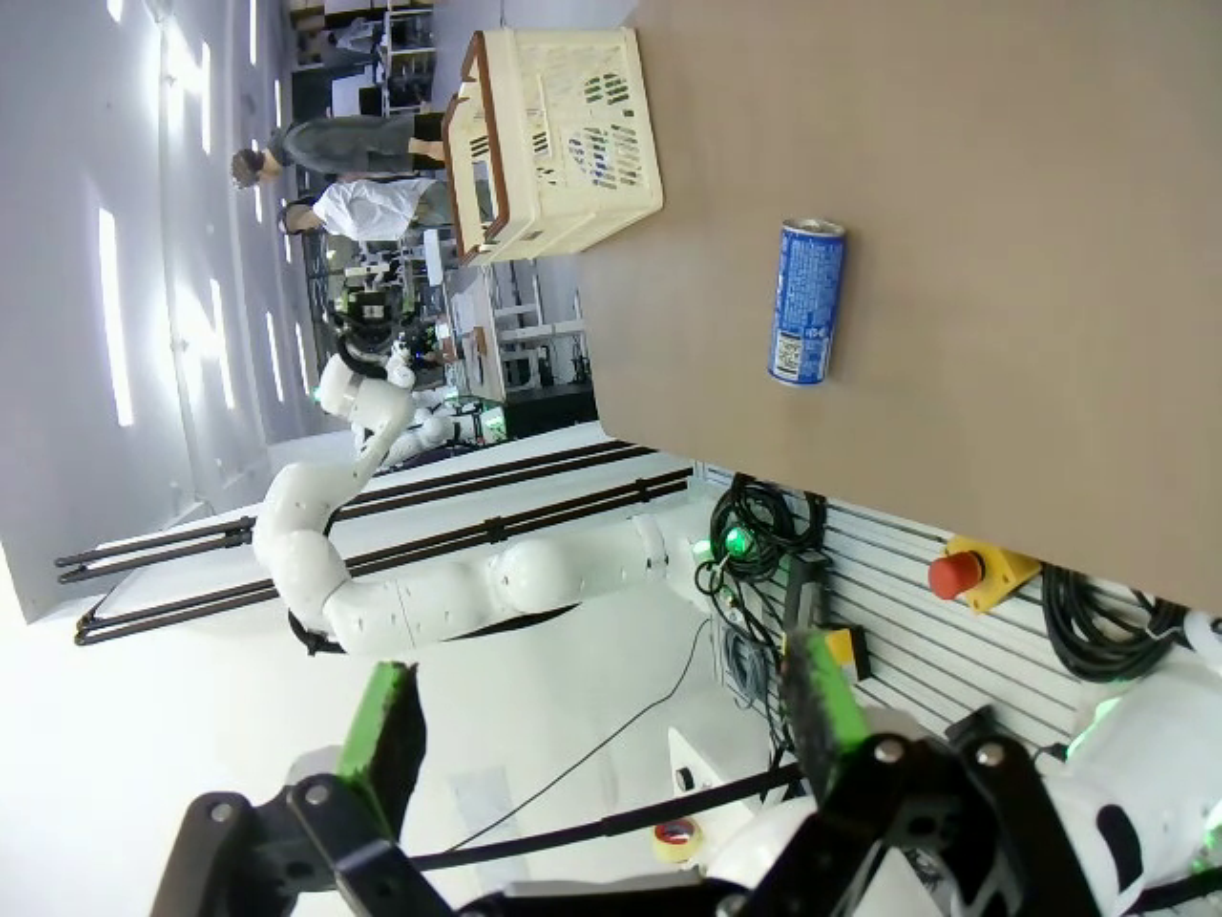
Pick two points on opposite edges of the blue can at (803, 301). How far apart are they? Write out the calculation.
Actual span ≈ 5.0 cm
Edge pixels: (775, 299), (836, 305)
Span in pixels = √((836 - 775)² + (305 - 299)²) = 61 px
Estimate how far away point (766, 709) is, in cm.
107.0
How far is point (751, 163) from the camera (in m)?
0.613
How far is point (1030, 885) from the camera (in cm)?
6.6
